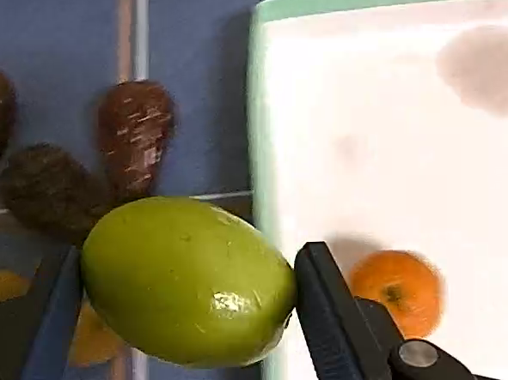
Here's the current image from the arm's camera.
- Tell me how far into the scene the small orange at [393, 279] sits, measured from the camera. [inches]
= 6.2
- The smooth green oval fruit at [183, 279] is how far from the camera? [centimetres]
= 10.0
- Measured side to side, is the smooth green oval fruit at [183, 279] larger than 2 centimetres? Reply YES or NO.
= YES
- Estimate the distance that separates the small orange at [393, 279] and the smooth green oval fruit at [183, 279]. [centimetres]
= 9.2
